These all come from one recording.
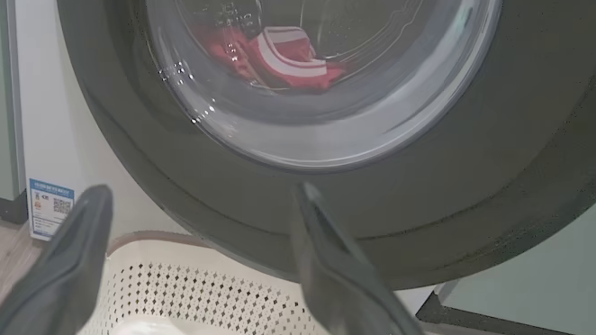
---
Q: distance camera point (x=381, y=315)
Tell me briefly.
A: Roughly 73 millimetres from the viewpoint.
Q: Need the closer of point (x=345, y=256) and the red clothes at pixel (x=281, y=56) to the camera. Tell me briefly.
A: point (x=345, y=256)
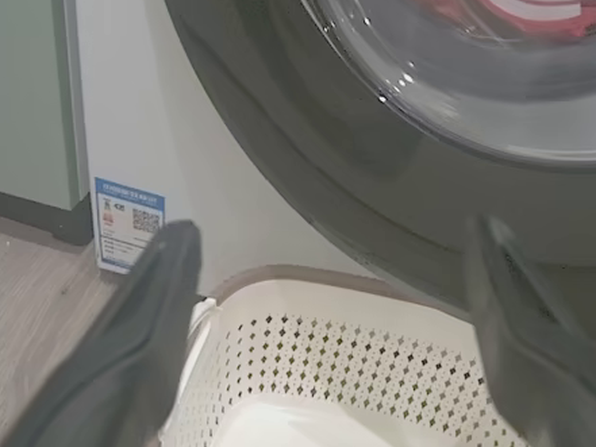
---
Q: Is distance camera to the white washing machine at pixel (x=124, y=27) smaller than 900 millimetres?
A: yes
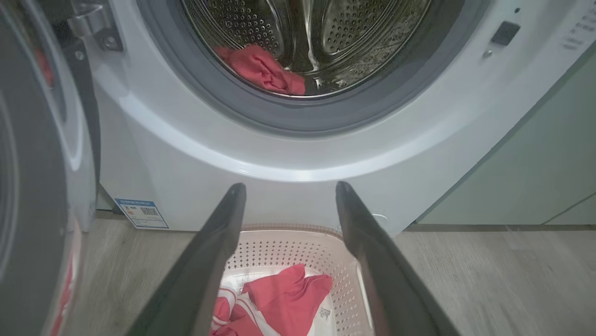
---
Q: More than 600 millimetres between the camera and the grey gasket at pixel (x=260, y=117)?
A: no
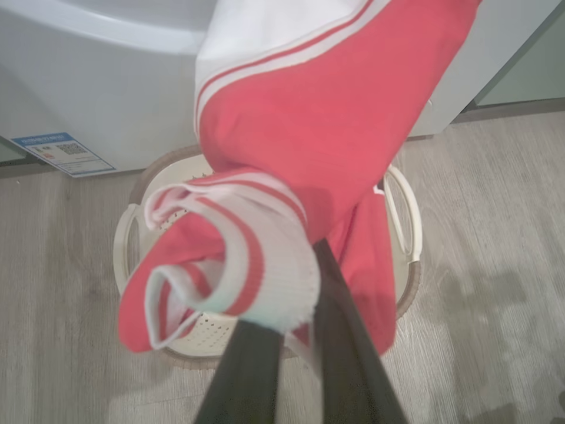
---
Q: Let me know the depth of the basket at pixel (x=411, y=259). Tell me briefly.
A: Its depth is about 307 millimetres.
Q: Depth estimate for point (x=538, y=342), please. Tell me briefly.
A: It's about 415 millimetres away.
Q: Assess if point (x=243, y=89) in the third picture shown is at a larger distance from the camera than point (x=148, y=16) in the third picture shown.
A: yes
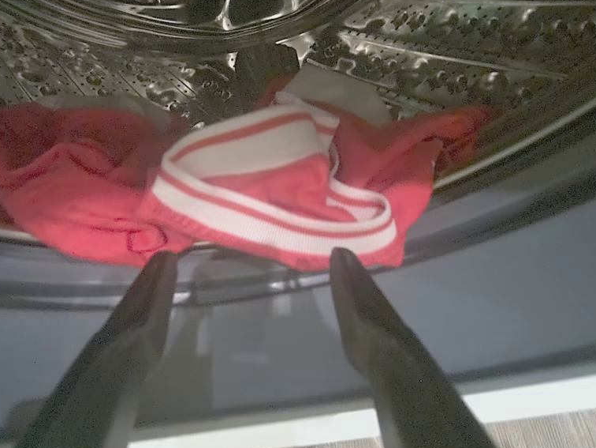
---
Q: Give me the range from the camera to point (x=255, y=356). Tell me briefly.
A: 159 millimetres from the camera.
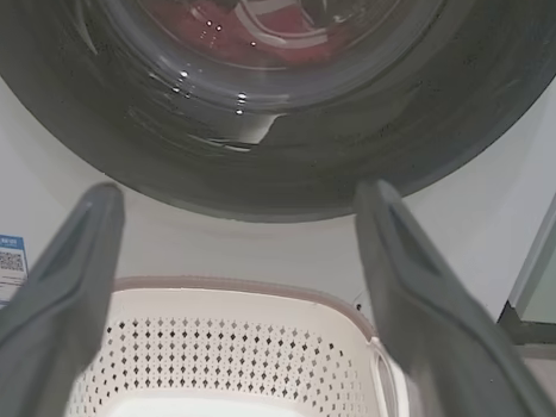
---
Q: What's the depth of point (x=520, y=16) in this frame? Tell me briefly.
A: Somewhere near 456 millimetres.
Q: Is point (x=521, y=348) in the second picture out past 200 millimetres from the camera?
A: no
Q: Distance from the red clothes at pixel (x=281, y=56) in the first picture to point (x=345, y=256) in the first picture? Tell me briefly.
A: Somewhere around 544 millimetres.
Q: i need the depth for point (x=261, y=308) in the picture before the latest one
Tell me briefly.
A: Point (x=261, y=308) in the picture before the latest one sits about 167 millimetres away.
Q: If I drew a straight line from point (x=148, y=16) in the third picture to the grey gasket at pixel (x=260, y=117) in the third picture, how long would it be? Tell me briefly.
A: 159 millimetres
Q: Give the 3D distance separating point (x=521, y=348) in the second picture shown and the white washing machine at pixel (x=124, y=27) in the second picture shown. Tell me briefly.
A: It's about 508 millimetres.
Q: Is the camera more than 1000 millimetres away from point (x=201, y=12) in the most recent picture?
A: no
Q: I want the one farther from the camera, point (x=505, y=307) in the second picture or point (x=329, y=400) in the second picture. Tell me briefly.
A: Point (x=329, y=400) in the second picture sits farther back.
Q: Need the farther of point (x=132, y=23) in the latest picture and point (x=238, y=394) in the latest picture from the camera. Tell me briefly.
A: Point (x=238, y=394) in the latest picture is deeper.
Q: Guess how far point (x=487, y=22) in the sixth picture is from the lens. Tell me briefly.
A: The depth is 465 millimetres.
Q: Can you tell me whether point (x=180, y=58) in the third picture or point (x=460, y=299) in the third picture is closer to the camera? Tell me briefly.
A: Point (x=180, y=58) in the third picture, I think.
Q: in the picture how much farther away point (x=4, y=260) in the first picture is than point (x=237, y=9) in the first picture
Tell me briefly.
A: 95 millimetres more distance.
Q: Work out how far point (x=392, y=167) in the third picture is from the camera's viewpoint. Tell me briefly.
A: 374 millimetres, roughly.
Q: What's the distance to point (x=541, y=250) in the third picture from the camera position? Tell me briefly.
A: It's 692 millimetres away.
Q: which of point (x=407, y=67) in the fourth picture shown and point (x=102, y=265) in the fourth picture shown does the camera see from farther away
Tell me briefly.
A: Point (x=102, y=265) in the fourth picture shown, it's more distant.
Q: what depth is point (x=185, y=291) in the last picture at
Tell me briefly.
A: The depth is 620 millimetres.
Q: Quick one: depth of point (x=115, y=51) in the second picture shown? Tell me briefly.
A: The depth is 546 millimetres.
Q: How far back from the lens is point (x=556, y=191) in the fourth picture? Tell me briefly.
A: Approximately 495 millimetres.
